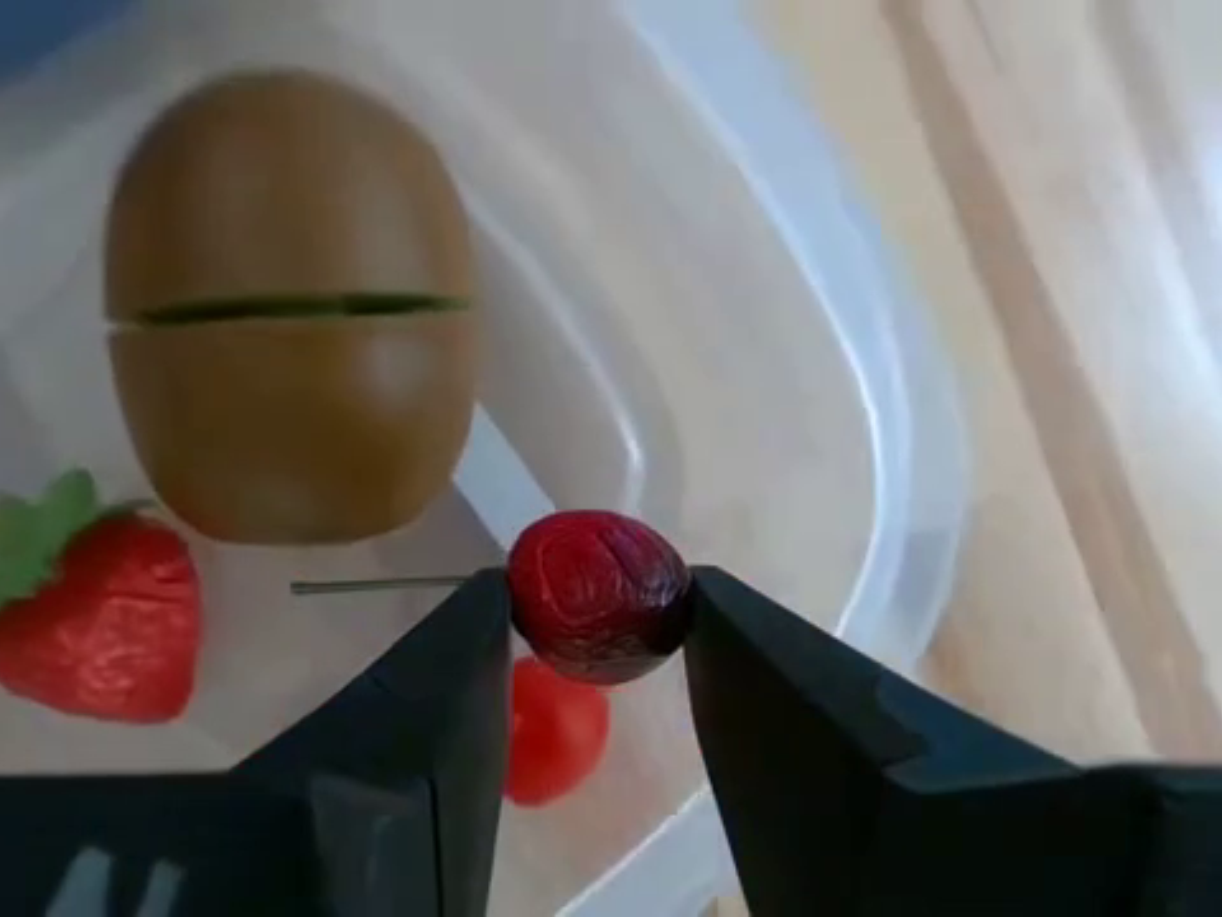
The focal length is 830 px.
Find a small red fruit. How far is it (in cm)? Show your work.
Pixel: (596, 571)
Edges: (512, 598), (686, 598)
Size in pixels = 686 − 512 = 174 px
Actual size ≈ 2.0 cm
Depth = focal length × actual size / size in pixels = 830 × 2.0 / 174 = 9.5 cm
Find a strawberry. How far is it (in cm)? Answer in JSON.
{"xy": [82, 597], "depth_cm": 12.7}
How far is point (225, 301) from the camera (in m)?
0.103
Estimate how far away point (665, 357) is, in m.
0.161
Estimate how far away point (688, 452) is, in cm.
16.2
